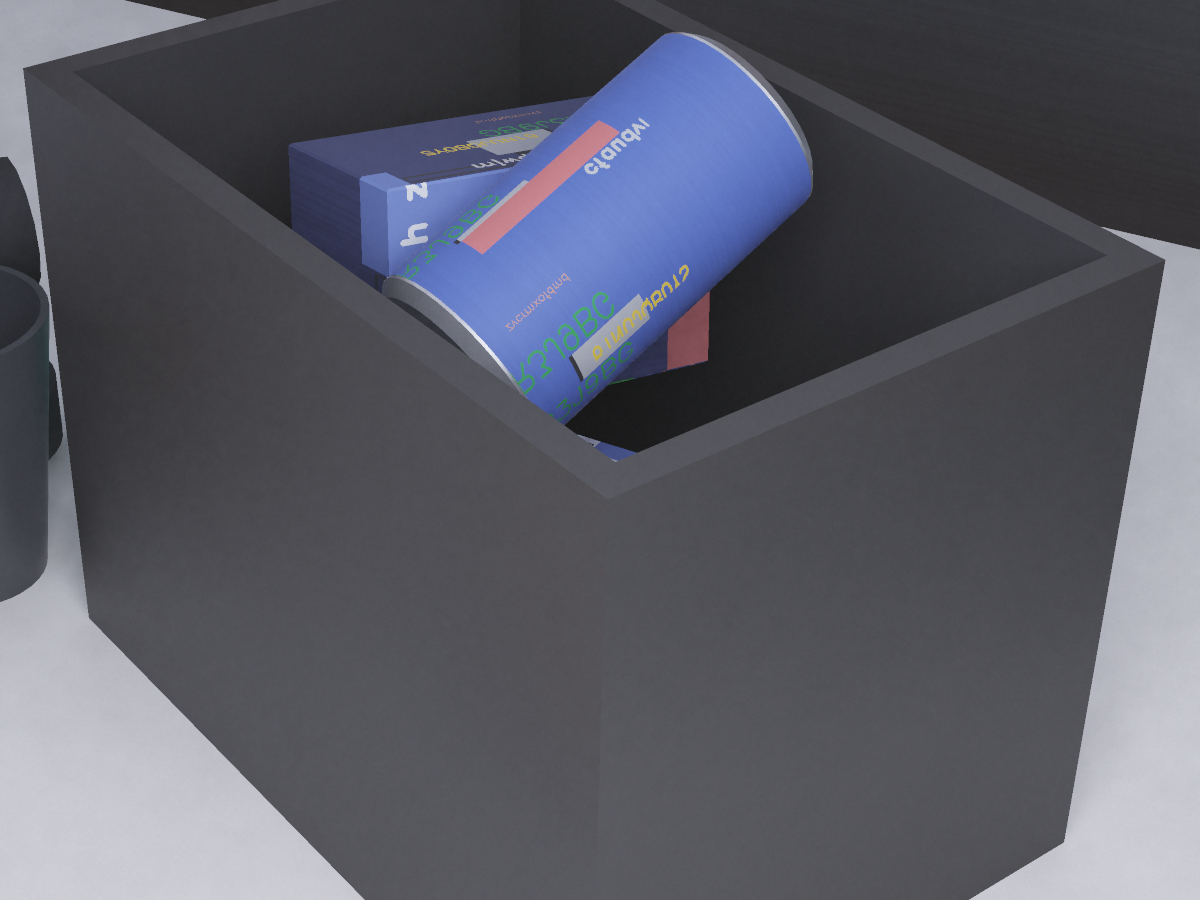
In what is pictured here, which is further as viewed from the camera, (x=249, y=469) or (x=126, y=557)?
(x=126, y=557)

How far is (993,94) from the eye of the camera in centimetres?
123.4

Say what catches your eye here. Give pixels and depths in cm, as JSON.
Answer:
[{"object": "can", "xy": [613, 224], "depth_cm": 67.2}]

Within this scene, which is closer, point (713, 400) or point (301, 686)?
point (301, 686)

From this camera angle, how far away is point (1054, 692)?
2.435 ft

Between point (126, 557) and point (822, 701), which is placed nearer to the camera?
point (822, 701)

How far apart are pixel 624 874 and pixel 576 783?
3.4 centimetres

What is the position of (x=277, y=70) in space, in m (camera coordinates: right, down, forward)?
(-0.109, -0.129, 0.809)

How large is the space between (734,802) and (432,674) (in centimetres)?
9.2

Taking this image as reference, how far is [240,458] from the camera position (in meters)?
0.726

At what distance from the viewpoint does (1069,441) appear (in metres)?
0.682

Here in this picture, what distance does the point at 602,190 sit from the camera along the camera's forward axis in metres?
0.674

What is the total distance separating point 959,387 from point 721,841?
142 mm

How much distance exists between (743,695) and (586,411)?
0.295 metres

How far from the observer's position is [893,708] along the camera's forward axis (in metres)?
0.687

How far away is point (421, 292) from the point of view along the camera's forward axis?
2.185 feet

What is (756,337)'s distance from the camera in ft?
2.676

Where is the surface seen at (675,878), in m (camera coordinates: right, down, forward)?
(0.021, 0.118, 0.656)
